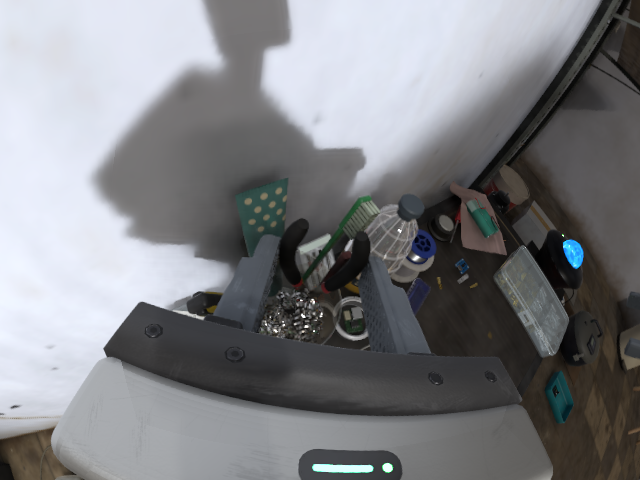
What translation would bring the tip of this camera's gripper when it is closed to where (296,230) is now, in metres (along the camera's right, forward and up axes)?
(-0.012, -0.026, 0.017)

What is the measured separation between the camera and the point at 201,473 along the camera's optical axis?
2.8cm

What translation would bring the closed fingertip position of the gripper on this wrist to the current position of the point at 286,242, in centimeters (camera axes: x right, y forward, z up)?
(-1.7, -1.8, 1.1)

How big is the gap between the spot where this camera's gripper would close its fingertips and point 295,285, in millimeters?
32

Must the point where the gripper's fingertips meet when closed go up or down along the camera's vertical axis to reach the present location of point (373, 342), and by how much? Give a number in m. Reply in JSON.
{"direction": "down", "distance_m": 0.032}

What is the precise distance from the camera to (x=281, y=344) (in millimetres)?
61

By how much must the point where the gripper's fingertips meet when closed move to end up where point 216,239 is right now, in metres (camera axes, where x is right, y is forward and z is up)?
(-0.068, 0.015, 0.012)

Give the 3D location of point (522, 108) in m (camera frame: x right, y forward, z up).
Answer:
(0.326, 0.311, 0.212)

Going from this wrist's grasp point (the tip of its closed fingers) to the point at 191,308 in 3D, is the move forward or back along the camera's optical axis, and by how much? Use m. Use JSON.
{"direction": "back", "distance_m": 0.024}

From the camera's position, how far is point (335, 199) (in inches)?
8.67

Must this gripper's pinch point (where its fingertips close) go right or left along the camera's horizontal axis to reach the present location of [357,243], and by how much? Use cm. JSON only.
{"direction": "right", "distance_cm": 1.8}

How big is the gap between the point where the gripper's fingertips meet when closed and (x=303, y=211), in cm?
6.5

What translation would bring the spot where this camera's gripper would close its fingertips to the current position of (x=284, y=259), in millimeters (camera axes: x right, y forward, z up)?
(-20, -6, 1)

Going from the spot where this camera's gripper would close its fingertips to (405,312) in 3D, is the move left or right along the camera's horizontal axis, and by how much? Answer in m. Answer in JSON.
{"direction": "right", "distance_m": 0.035}

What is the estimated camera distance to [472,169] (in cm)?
42.7

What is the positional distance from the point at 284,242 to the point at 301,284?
49 mm

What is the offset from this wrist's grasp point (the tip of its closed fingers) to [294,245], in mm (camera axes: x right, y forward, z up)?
(-13, -17, 9)

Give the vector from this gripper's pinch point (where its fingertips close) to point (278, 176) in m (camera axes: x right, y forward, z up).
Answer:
(-0.025, 0.000, 0.049)

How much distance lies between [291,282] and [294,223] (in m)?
0.05
